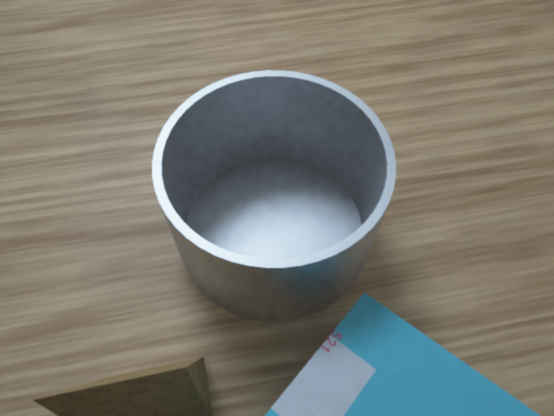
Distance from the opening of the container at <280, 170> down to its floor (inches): 2.6 inches
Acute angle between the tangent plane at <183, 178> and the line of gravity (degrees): 2°
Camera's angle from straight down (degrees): 32°
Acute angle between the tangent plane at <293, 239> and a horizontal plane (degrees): 0°
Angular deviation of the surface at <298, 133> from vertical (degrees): 2°
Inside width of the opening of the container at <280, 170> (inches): 4.0 inches
